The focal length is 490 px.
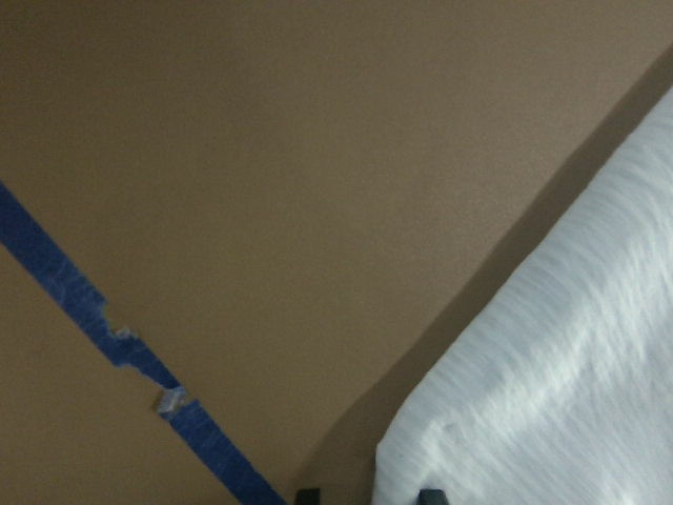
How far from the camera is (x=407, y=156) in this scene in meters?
0.159

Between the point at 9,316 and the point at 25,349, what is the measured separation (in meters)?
0.010

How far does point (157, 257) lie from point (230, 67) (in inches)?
2.31

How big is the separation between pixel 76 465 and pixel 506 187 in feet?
0.529

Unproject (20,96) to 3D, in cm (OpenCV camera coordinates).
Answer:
(-8.3, -4.2, 12.7)

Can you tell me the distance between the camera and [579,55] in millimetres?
172

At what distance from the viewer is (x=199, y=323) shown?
0.146 m

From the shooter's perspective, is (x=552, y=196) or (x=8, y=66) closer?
(x=8, y=66)

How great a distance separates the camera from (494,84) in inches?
6.47

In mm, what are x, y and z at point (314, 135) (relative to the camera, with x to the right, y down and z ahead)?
(-7, -37, 150)

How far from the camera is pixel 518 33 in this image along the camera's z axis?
16.5cm

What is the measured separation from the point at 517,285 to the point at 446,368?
0.129 feet

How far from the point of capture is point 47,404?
0.453 feet

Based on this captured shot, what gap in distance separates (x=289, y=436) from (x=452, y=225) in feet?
0.287

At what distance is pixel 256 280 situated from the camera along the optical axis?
0.490ft

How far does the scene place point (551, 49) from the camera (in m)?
0.169

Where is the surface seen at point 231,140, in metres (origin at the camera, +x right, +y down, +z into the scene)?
(-0.031, -0.034, 0.143)

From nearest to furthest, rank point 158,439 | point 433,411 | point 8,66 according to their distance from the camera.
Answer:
point 8,66 → point 158,439 → point 433,411

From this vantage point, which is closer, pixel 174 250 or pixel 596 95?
pixel 174 250

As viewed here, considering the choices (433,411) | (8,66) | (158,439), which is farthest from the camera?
(433,411)

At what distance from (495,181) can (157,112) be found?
0.362 ft

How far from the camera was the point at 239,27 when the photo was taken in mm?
141
